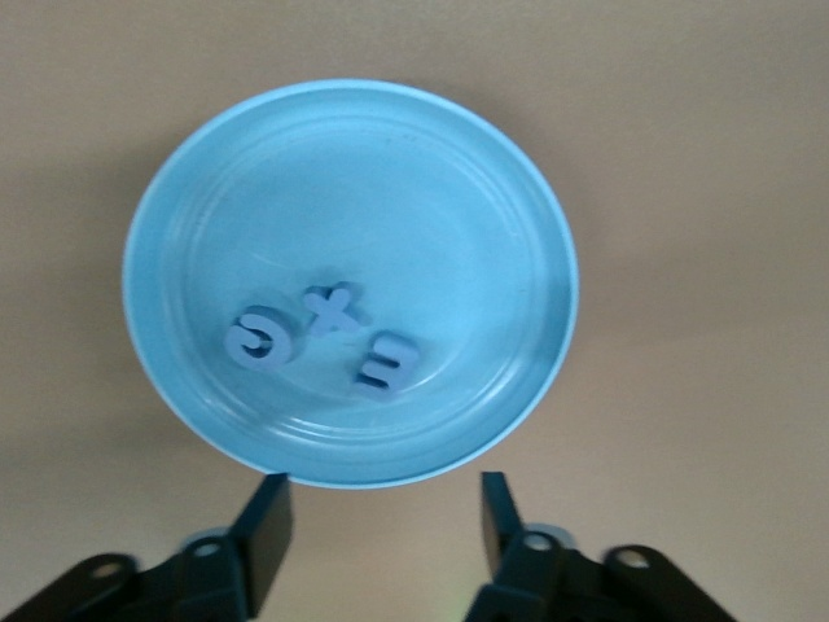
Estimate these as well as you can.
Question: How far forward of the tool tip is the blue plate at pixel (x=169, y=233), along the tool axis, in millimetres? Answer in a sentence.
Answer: In the gripper's forward direction, the gap from the tips to the blue plate at pixel (x=169, y=233) measures 54 millimetres.

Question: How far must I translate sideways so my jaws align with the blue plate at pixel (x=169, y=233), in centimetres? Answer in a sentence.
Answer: Lining my fingers up with the blue plate at pixel (x=169, y=233) takes a sideways move of 9.2 centimetres left.

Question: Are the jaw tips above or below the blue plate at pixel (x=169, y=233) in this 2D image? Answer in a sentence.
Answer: The jaw tips appear below the blue plate at pixel (x=169, y=233) in the 2D image.

